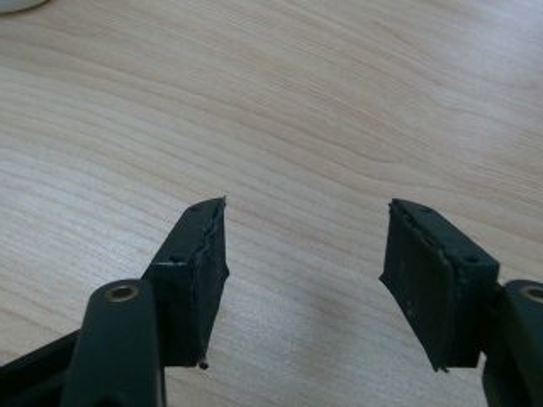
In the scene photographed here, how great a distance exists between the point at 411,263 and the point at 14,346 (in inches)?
4.65

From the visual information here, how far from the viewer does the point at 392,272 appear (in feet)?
0.319

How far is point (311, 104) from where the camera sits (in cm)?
17.6

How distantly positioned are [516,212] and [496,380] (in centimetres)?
11.8

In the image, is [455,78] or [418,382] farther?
[455,78]

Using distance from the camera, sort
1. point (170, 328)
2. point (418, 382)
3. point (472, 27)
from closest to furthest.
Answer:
point (170, 328), point (418, 382), point (472, 27)

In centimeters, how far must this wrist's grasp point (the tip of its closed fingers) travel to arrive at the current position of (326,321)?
3.8

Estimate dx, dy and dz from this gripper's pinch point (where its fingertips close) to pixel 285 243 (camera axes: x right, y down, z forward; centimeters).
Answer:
(-0.5, 0.9, 2.7)

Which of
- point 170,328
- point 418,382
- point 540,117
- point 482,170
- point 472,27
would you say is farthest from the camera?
point 472,27

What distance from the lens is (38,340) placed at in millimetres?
114

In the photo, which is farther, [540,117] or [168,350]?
[540,117]

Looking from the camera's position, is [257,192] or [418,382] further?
[257,192]

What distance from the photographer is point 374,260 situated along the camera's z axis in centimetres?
14.0

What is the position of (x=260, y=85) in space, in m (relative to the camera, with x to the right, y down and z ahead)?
(-0.005, -0.057, 0.178)

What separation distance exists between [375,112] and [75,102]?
0.449ft

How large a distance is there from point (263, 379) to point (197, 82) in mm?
131

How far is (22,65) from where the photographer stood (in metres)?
0.167

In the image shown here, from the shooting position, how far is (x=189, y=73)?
0.577ft

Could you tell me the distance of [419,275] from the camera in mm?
81

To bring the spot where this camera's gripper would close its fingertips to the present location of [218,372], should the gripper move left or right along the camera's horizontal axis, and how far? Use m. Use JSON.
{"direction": "left", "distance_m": 0.027}

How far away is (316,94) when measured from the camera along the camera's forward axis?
0.588 ft

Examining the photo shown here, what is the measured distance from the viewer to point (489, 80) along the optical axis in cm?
20.0

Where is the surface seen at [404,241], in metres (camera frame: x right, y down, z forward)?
(0.032, 0.009, 0.088)

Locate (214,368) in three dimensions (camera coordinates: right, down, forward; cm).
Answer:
(-1.8, 5.2, 11.6)

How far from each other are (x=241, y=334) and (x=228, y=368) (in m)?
0.011

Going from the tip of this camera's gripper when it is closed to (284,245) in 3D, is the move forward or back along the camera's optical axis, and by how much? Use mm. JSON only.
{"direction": "forward", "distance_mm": 27}
